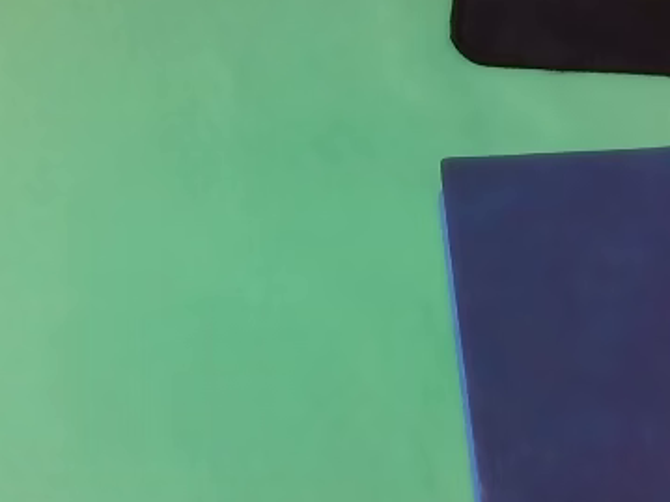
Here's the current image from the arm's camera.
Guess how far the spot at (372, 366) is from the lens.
39.8cm

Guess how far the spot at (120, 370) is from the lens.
39.9cm

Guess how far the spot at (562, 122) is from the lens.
45.6cm

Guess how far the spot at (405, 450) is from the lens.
38.0cm

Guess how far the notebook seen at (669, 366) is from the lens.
38.4cm

